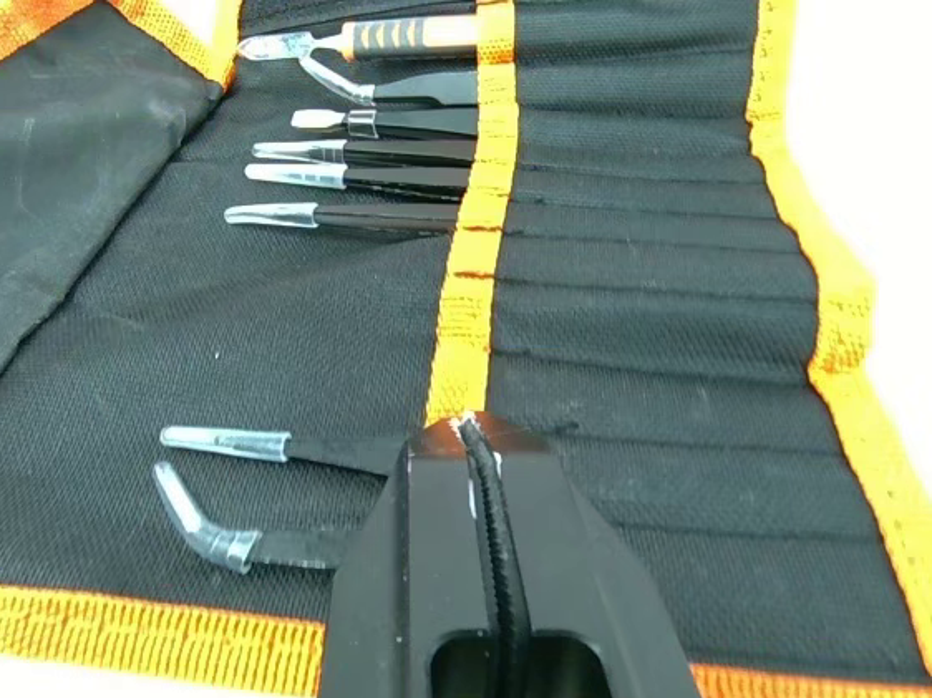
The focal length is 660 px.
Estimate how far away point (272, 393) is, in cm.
12.1
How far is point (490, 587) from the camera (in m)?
0.06
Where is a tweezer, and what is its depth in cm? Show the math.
Position in the image: (422, 219)
Edge pixels: (224, 218), (456, 218)
Size in pixels = 456 - 224 = 232 px
Real size ≈ 5.6 cm
Distance from the camera = focal length * real size / size in pixels = 660 * 5.6 / 232 = 15.9 cm
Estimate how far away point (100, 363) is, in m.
0.13
